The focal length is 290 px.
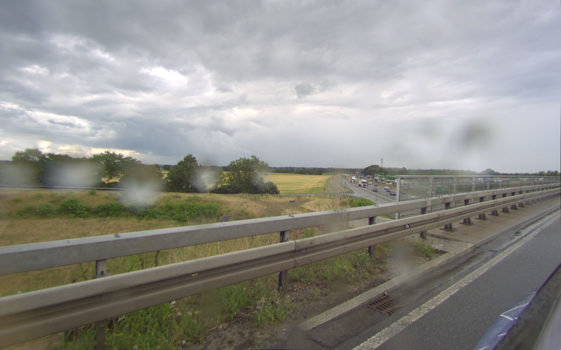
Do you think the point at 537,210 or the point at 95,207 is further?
the point at 95,207

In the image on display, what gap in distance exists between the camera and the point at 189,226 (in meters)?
62.1

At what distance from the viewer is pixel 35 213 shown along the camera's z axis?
6780 centimetres

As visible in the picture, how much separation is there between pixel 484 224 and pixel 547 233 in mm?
1324

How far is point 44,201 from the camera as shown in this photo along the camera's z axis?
72048mm

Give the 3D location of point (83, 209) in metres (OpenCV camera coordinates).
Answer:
(-47.07, 8.94, 70.50)

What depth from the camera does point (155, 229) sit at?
5750 cm

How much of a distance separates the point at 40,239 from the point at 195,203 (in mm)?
31232

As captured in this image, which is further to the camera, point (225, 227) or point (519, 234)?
point (225, 227)

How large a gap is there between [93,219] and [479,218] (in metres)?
77.4

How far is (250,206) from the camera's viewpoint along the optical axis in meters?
71.4

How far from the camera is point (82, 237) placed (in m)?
51.2

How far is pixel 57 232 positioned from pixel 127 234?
42.9 feet

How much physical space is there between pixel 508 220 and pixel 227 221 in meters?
57.7

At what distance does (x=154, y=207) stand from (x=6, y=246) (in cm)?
3267

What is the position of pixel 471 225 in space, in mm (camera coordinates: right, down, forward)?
(4949, 1316, 7370)

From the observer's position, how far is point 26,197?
71917mm

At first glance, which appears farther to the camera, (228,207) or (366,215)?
(228,207)

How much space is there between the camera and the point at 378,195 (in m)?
9.32

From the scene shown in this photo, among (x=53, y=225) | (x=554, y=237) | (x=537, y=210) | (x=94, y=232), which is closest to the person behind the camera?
(x=554, y=237)

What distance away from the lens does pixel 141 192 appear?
79707 millimetres

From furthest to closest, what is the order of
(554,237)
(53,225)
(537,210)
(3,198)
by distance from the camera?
(3,198), (53,225), (537,210), (554,237)

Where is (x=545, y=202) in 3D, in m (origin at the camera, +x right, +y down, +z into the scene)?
(12.50, 1.39, 13.46)
